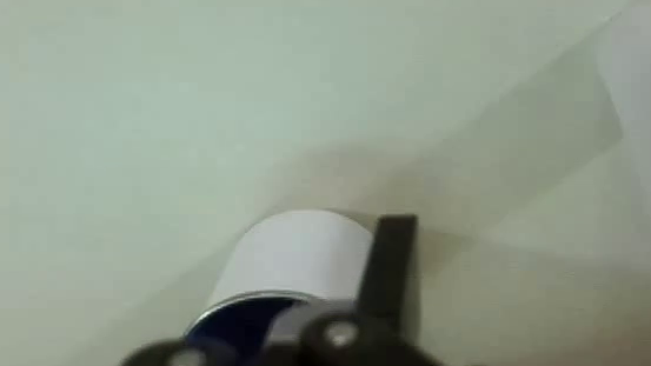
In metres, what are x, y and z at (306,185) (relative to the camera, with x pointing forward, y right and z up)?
(0.453, -0.008, -0.001)

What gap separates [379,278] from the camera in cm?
13.4

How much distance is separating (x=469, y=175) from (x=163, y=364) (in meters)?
0.339

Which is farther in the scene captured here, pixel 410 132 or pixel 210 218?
pixel 210 218

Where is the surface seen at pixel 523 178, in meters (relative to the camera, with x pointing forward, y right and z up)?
(0.433, 0.101, 0.002)

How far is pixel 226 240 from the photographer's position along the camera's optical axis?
474 mm

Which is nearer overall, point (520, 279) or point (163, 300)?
point (520, 279)

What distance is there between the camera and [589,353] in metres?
0.477

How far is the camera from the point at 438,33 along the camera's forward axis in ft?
1.332

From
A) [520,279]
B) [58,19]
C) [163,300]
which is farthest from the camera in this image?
[163,300]

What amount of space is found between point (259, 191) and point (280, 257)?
0.189ft

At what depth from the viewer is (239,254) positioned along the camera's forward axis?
43.7 cm

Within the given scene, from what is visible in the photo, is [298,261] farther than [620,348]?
No

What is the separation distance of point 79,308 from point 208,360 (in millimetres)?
413

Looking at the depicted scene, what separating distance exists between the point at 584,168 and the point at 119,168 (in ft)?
0.773

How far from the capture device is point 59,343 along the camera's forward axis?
51.8cm

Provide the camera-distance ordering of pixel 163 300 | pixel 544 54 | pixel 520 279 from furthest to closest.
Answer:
pixel 163 300, pixel 520 279, pixel 544 54

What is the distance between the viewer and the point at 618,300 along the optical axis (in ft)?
1.507

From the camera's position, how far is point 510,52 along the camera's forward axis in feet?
1.328

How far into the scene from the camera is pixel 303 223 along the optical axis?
0.442 meters

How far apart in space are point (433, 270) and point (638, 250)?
0.111 m

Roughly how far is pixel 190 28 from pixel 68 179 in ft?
0.349

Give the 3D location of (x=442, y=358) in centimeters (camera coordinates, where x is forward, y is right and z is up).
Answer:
(49.2, 6.7, -10.0)
